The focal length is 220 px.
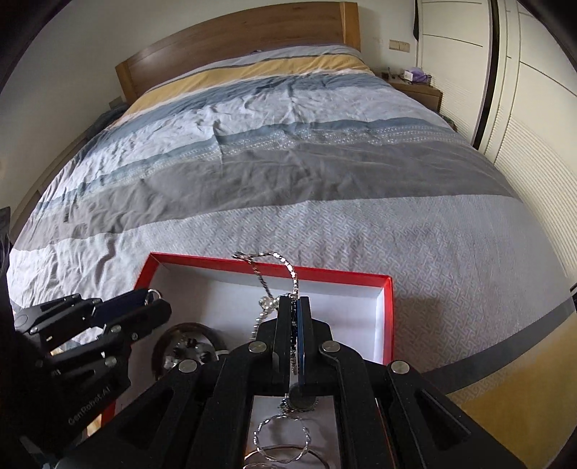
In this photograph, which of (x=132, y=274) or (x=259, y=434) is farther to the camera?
(x=132, y=274)

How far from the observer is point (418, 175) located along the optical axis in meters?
0.254

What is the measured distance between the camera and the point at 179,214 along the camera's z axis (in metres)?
0.257

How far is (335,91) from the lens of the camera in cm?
55.8

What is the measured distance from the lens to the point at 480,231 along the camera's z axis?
185mm

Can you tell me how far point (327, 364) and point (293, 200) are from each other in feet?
0.624

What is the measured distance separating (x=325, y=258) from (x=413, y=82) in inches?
61.97

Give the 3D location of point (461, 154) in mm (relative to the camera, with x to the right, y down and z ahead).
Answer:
(293, -159, 283)

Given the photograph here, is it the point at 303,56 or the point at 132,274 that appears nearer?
the point at 132,274

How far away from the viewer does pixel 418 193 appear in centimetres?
23.0

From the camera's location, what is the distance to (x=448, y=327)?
13.9 centimetres

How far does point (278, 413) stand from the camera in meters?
0.126

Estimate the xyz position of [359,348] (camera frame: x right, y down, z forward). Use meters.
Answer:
(0.048, 0.075, 0.146)

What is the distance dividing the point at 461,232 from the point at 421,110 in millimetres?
425

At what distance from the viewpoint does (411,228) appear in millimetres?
199

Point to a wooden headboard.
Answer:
[234,40]

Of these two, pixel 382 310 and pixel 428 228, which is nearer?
pixel 382 310

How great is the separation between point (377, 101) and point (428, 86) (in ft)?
3.542
